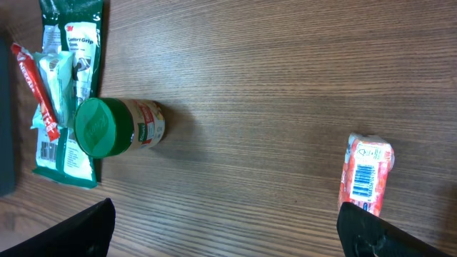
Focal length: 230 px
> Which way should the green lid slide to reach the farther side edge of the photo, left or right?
Right
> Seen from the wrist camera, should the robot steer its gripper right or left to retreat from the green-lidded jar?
Right
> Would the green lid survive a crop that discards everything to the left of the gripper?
No
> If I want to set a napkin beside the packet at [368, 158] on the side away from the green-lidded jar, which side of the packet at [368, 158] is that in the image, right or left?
Right
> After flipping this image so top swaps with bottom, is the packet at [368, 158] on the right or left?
Right
